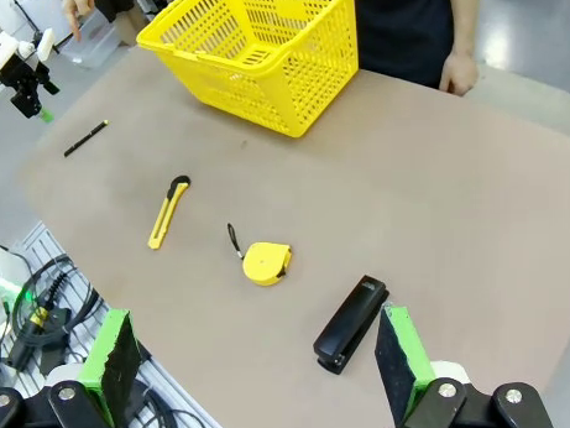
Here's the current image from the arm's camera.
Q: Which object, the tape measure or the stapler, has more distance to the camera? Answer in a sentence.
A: In terms of distance to the camera, between the tape measure and the stapler the larger belongs to the tape measure.
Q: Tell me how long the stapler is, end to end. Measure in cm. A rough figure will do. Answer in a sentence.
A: In the real world, the longest dimension of the stapler is about 12 cm.
